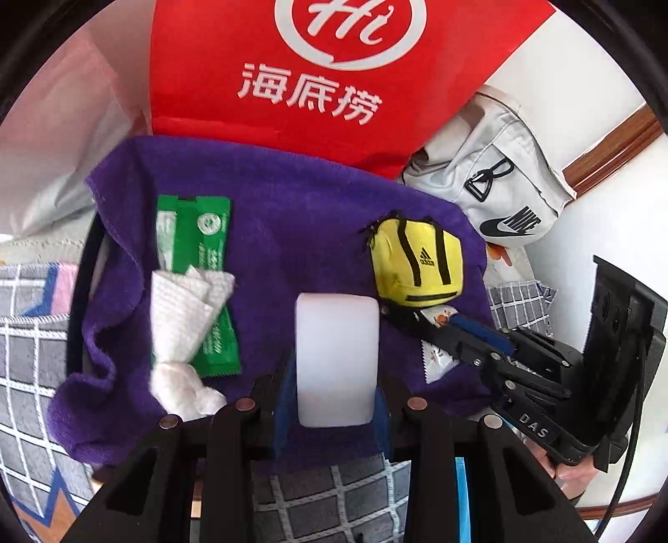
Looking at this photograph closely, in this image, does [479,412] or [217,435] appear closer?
[217,435]

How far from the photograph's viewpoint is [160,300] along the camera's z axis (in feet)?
0.399

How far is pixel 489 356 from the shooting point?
13.8cm

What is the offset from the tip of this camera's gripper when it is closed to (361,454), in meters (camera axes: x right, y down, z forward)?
(0.020, 0.068, 0.006)

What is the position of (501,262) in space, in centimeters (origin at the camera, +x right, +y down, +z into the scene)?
(27.2, -4.3, 34.1)

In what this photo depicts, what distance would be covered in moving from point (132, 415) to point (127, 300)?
6.8 cm

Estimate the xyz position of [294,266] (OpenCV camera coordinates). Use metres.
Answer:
(-0.025, -0.017, 0.182)

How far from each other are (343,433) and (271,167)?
0.195 m

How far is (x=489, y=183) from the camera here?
0.229 meters

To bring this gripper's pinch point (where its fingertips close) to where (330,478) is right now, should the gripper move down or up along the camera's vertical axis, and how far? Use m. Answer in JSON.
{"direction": "down", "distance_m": 0.095}

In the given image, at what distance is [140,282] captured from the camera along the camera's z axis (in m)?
0.125

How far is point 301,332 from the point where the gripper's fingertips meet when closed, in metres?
0.042

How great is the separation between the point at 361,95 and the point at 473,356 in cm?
19.2

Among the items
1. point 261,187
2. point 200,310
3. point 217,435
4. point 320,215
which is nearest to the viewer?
point 217,435

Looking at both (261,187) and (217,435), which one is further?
(261,187)

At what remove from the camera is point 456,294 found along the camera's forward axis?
0.757 feet

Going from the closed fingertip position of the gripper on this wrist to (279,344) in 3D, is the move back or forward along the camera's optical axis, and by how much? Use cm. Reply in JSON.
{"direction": "forward", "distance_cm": 2.9}

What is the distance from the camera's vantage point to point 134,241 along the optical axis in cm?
12.5

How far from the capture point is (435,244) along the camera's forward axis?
0.225m

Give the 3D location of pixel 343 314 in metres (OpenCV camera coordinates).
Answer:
(0.005, 0.009, 0.097)

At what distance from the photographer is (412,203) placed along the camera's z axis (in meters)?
0.227

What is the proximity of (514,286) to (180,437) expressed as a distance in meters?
0.444

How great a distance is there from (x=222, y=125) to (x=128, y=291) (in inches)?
5.14

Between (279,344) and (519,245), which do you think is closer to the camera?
(279,344)

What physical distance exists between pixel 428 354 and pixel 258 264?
6.10 inches

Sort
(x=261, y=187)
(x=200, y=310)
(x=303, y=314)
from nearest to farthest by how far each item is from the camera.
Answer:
1. (x=303, y=314)
2. (x=200, y=310)
3. (x=261, y=187)

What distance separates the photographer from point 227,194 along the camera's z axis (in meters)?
0.173
